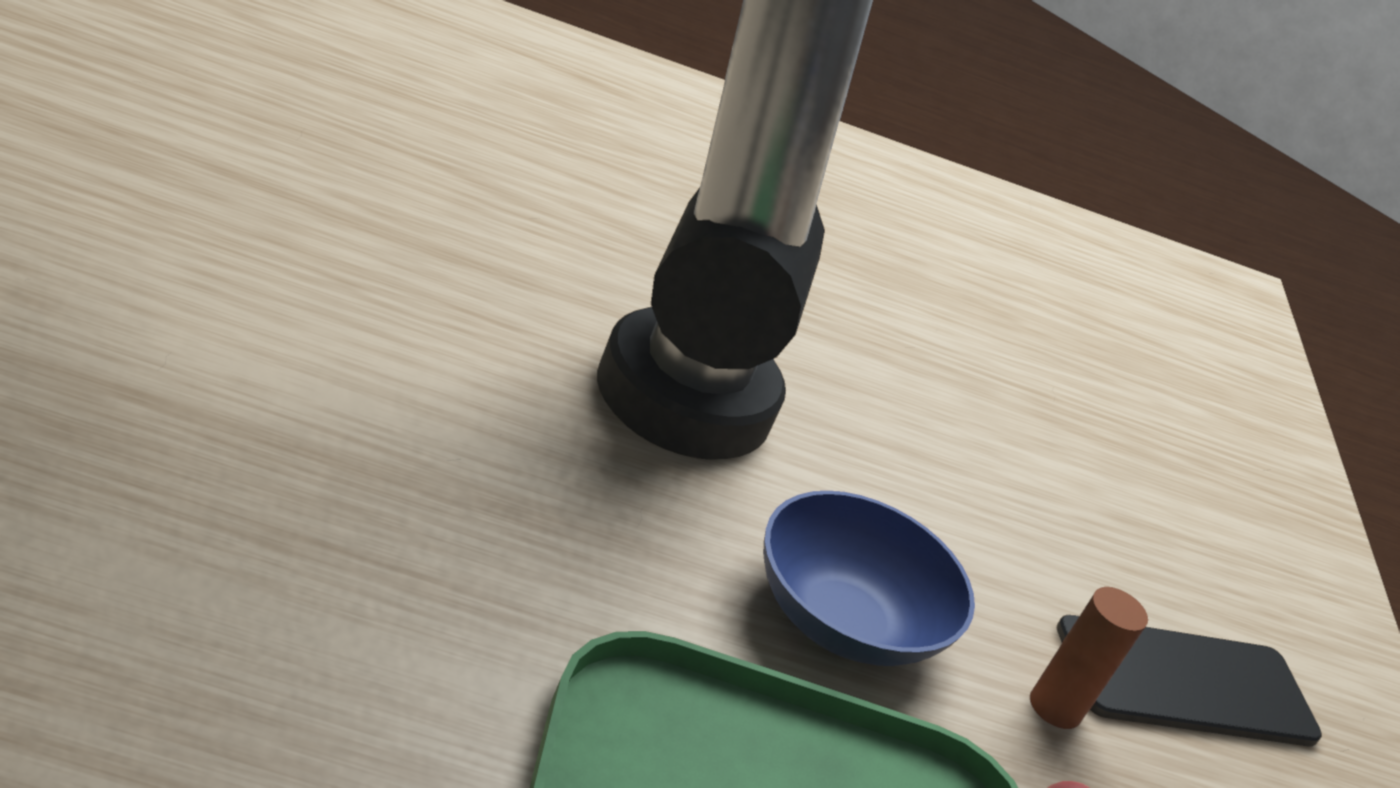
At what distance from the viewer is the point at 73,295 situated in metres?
1.02

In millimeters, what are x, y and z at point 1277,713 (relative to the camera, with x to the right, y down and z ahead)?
(344, 191, 1078)

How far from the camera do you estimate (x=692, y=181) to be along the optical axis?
136.4cm

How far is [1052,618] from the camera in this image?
1.09 meters

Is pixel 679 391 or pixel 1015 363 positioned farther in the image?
pixel 1015 363

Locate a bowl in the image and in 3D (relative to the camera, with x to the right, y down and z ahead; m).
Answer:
(865,578), at (0.096, 0.107, 1.052)

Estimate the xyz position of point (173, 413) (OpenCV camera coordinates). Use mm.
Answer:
(-283, 10, 972)

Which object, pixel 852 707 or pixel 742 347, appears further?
pixel 742 347

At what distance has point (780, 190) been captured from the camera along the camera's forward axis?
101.1 centimetres

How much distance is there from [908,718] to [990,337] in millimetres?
447

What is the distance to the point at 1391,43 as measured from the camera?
12.424 feet

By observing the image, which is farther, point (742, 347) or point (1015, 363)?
point (1015, 363)

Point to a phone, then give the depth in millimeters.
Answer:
[1206,687], 1074 millimeters

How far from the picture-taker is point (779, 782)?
2.970 ft

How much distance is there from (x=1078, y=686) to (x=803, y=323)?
0.36 meters

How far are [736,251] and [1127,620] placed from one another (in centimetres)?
29.5

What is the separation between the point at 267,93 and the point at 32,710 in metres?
0.58

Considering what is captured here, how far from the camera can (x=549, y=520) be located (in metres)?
1.01

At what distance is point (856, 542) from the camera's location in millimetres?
1058
